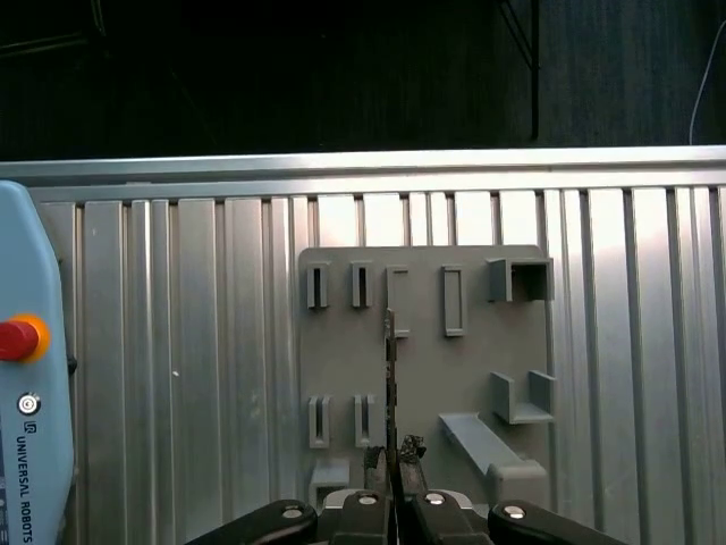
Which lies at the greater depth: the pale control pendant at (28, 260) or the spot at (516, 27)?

spot at (516, 27)

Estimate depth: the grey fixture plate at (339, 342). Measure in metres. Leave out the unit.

0.376

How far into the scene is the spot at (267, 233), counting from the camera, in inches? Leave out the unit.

15.2

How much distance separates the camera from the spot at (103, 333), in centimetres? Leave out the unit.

37.5

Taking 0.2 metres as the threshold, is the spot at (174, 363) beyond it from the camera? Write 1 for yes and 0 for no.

1

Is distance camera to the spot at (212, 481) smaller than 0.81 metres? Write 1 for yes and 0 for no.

1

